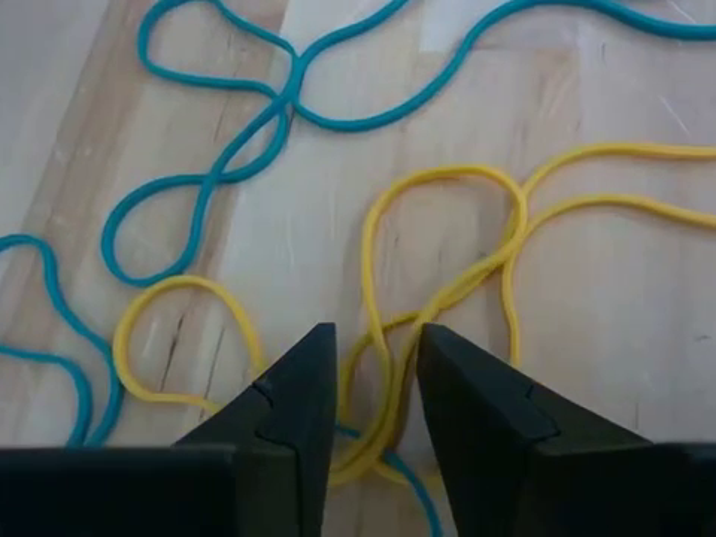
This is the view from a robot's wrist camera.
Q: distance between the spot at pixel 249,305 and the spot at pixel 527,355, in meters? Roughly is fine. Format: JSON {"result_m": 0.07}
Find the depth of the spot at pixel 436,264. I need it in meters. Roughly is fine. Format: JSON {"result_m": 0.12}
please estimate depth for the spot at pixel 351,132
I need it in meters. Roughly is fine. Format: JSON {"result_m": 0.14}
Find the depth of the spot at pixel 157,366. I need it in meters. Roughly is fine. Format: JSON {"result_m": 0.12}
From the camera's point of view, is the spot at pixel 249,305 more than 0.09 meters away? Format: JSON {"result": true}
